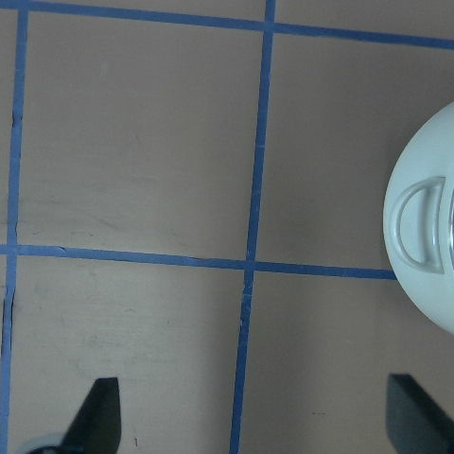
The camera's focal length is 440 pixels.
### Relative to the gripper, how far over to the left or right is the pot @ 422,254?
15.0 cm right

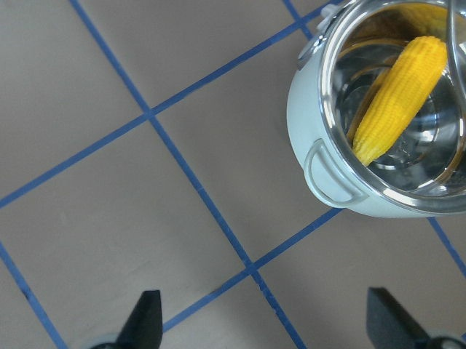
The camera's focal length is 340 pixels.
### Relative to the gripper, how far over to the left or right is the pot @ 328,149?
7.3 cm right

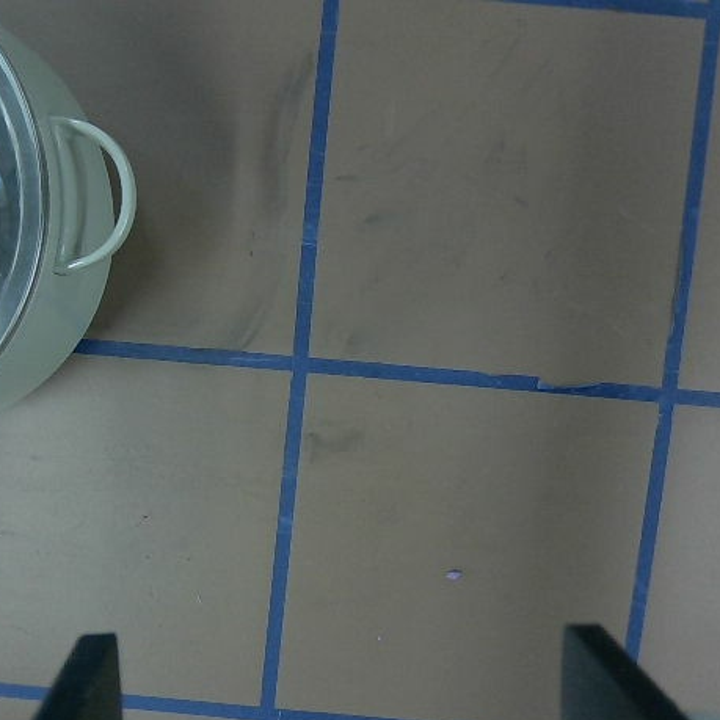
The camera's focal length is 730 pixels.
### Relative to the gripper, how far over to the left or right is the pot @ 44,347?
13.7 cm left

